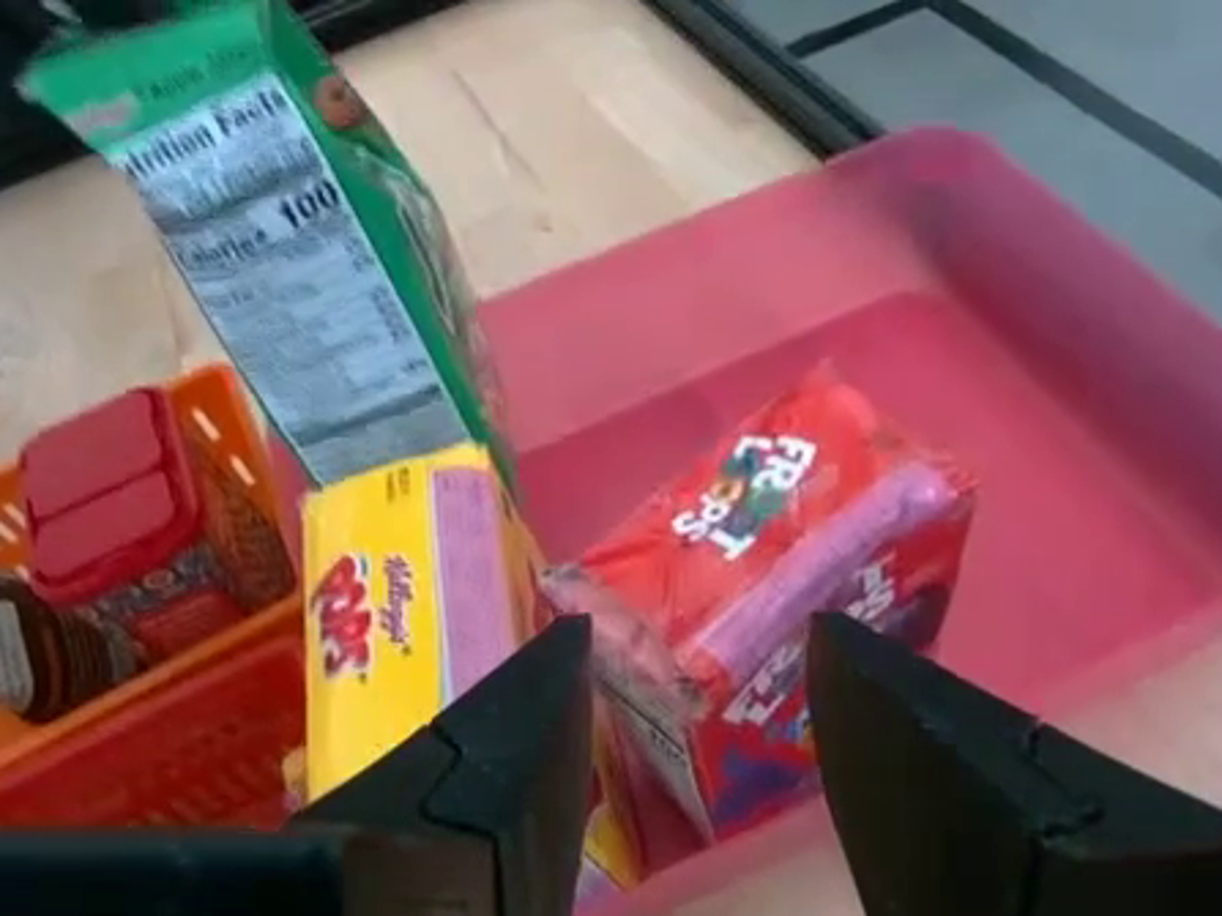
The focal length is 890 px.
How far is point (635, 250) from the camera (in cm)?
28.9
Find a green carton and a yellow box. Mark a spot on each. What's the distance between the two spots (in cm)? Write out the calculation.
Green carton: at (203, 97), depth ≈ 14.9 cm
Yellow box: at (422, 559), depth ≈ 15.9 cm
Offset across the image ≈ 8.6 cm
Depth offset = 15.9 - 14.9 = 1.0 cm
Distance = sqrt(offset across the image^2 + depth offset^2) = sqrt(8.6^2 + 1.0^2) = 8.7 cm
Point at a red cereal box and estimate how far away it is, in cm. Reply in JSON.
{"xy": [810, 520], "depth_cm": 15.5}
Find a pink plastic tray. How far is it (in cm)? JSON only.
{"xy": [1182, 488], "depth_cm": 26.8}
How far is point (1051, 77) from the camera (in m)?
1.65
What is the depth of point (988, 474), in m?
0.29
